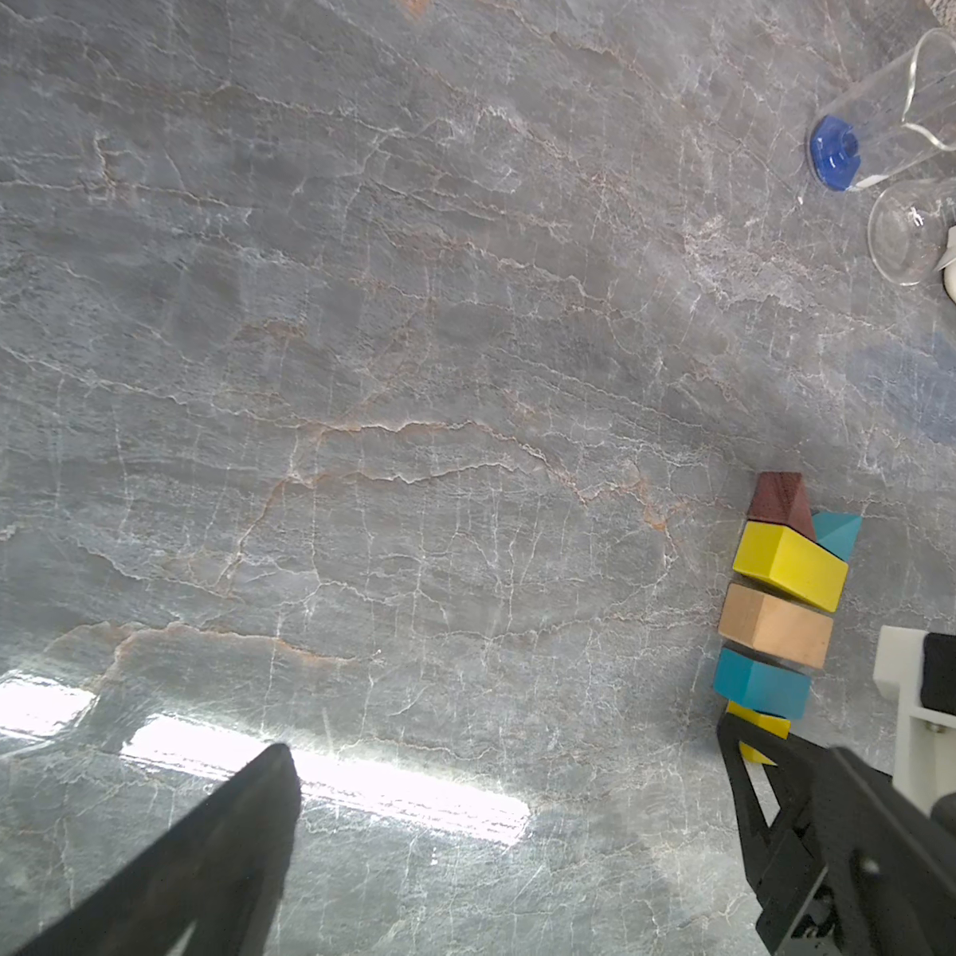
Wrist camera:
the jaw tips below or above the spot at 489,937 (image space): above
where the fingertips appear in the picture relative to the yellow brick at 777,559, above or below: below
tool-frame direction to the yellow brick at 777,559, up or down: down
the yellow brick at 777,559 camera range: 295 mm
